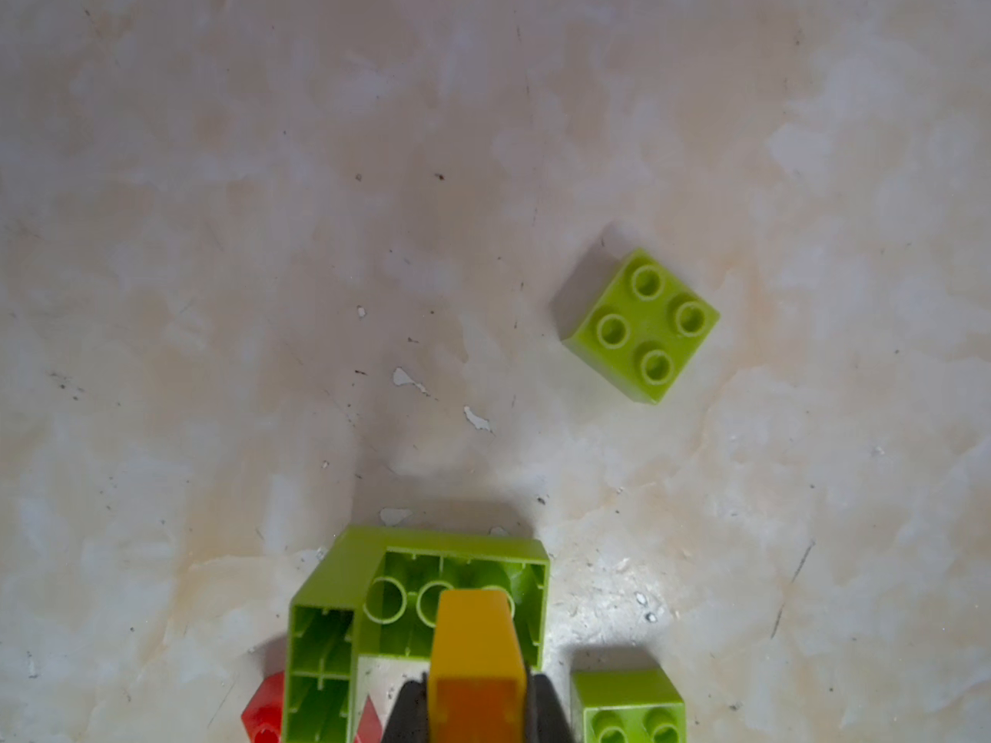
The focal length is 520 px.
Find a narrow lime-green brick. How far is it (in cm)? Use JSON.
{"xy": [648, 323], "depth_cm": 15.3}
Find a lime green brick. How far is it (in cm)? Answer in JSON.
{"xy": [361, 608], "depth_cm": 11.5}
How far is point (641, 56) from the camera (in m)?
0.17
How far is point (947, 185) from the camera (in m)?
0.17
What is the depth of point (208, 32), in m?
0.17
